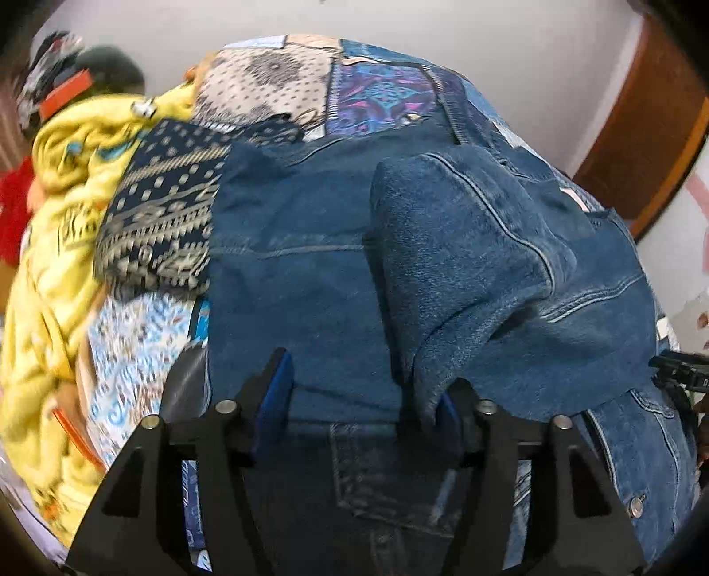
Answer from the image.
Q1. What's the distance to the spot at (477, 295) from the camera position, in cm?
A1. 9.8

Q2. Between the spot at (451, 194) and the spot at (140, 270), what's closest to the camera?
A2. spot at (451, 194)

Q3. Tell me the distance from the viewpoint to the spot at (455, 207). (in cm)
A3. 11.4

